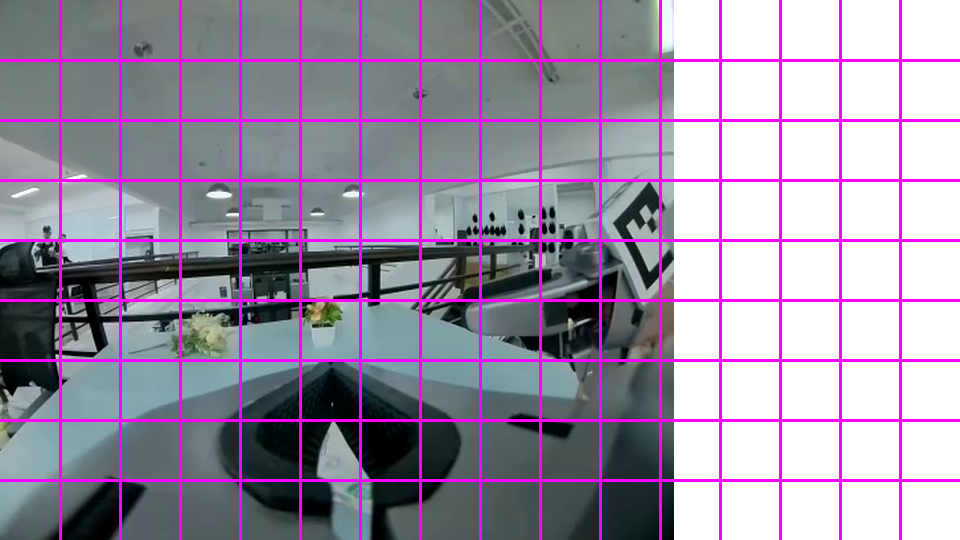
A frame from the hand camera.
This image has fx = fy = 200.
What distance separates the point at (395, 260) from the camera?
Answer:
108 centimeters
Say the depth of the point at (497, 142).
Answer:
227 centimeters
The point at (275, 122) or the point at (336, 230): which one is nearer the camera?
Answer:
The point at (275, 122)
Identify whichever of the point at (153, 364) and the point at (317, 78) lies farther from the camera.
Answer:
The point at (317, 78)
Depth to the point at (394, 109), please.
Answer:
274 centimeters
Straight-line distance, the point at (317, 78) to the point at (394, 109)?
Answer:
139 centimeters
